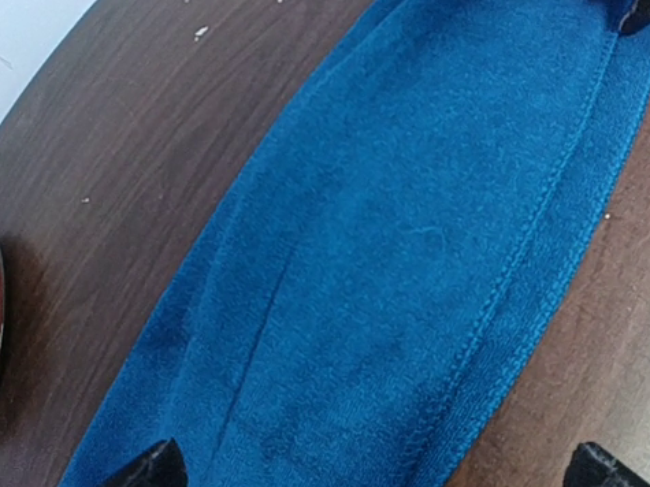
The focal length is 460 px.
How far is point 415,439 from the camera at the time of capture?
5.84 inches

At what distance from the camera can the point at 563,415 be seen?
0.138 meters

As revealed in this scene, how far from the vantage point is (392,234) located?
0.175 m

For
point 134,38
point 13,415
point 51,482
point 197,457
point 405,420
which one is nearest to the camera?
point 405,420

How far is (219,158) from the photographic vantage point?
0.739 ft

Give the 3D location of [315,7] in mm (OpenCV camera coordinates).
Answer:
(-8, -136, 243)

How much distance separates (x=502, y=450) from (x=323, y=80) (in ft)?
0.567

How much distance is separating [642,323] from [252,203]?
0.533 ft

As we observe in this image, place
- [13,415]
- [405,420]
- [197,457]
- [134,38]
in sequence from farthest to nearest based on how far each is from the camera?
[134,38]
[13,415]
[197,457]
[405,420]

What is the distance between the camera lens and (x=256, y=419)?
169 mm

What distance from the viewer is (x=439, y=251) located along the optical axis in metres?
0.168

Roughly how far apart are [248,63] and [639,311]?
0.746ft

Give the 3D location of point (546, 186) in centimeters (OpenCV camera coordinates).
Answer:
(8.5, -2.2, 16.2)

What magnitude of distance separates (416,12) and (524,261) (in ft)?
0.424

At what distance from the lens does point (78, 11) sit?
1.128ft

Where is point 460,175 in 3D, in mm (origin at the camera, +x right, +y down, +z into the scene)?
(53, -27, 175)

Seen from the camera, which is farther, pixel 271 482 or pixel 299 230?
pixel 299 230

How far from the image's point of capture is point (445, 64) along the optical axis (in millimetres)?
192

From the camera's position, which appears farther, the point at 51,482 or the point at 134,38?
the point at 134,38

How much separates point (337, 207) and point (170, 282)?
0.082 m

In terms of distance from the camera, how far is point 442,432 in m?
0.147

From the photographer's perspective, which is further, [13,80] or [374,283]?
[13,80]
